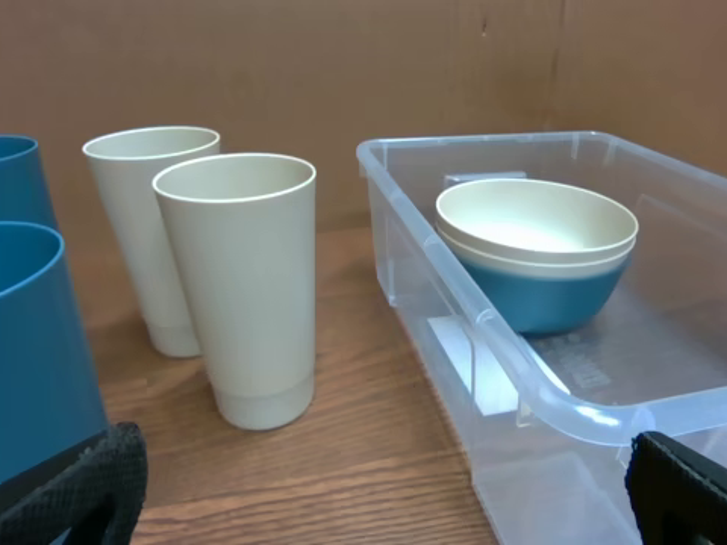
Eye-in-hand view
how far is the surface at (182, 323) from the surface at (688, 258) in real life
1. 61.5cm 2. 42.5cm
2

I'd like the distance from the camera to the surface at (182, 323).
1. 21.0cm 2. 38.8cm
2

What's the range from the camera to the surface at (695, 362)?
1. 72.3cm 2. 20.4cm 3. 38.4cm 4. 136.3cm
3

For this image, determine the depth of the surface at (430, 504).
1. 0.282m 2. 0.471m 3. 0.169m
1

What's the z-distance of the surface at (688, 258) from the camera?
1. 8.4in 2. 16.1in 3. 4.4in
2

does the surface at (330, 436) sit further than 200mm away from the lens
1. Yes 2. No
1

